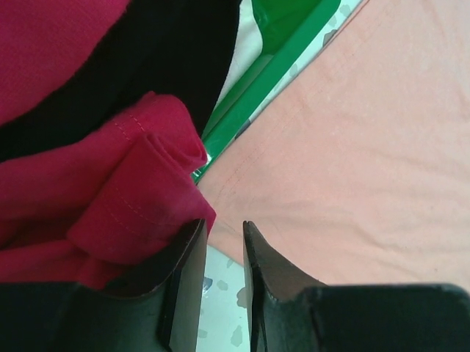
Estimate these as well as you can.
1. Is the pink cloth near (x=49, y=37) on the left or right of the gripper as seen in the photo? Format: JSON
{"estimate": "left"}
